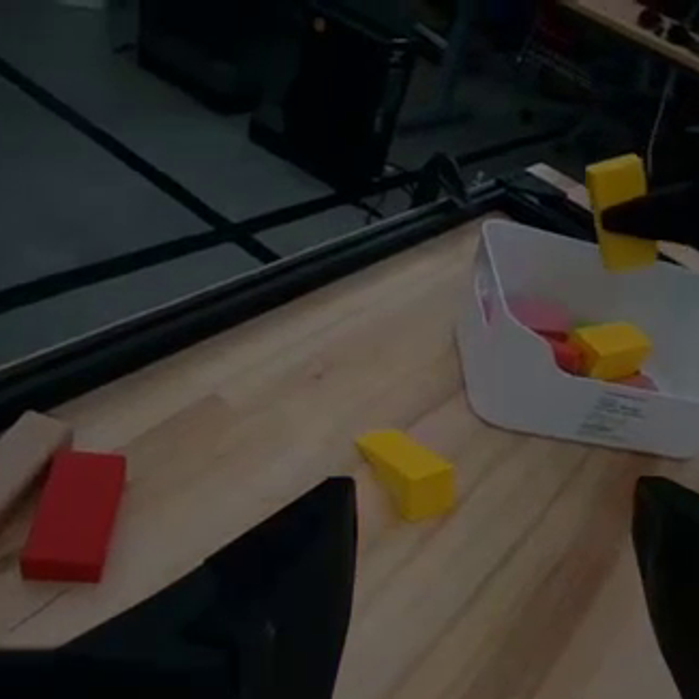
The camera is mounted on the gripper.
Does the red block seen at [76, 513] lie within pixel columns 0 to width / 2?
Yes.
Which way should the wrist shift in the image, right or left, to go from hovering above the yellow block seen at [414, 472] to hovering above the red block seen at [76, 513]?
Left.
